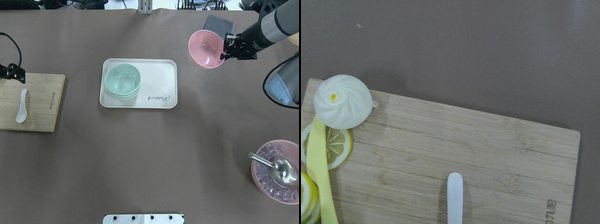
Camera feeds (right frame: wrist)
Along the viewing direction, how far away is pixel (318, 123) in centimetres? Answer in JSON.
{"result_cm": 24.3}
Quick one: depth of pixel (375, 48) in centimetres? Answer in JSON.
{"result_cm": 27.8}
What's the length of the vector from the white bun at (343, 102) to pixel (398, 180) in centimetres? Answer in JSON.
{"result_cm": 10.4}
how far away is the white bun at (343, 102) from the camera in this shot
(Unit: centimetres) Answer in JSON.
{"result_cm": 21.5}
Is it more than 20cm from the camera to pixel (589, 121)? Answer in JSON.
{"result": true}
